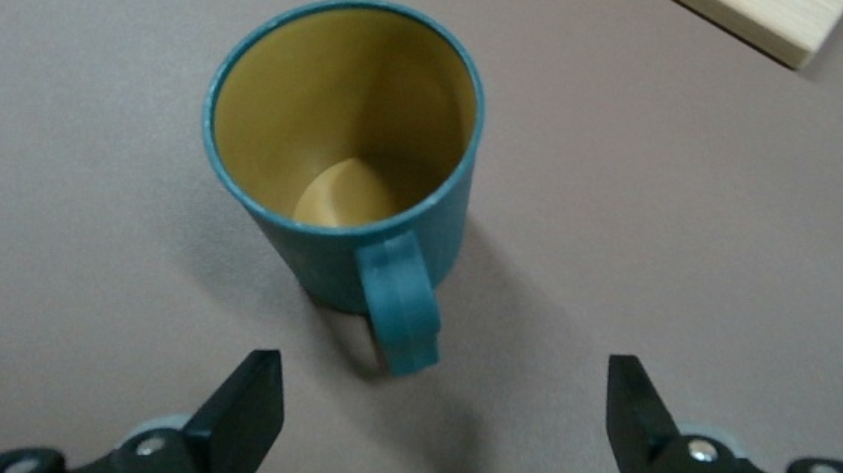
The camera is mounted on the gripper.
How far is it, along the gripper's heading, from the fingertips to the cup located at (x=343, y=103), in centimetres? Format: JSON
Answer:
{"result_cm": 7.2}
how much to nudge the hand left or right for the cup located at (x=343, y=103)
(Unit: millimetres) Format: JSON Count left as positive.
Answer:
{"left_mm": 44}
